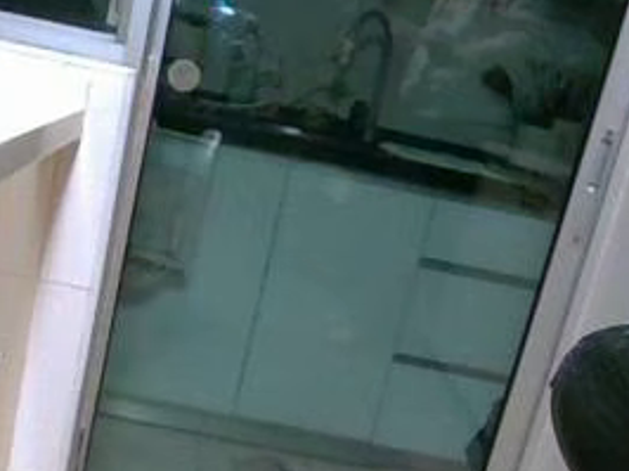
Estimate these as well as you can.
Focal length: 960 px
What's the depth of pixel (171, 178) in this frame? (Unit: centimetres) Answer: About 118.4 cm from the camera.
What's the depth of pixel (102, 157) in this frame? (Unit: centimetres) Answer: About 106.8 cm from the camera.
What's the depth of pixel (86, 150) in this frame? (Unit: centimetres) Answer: About 106.2 cm from the camera.
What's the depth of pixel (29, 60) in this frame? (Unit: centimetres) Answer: About 103.3 cm from the camera.
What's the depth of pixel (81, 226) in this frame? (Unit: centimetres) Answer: About 107.6 cm from the camera.
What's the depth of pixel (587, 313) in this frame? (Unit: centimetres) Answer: About 115.8 cm from the camera.
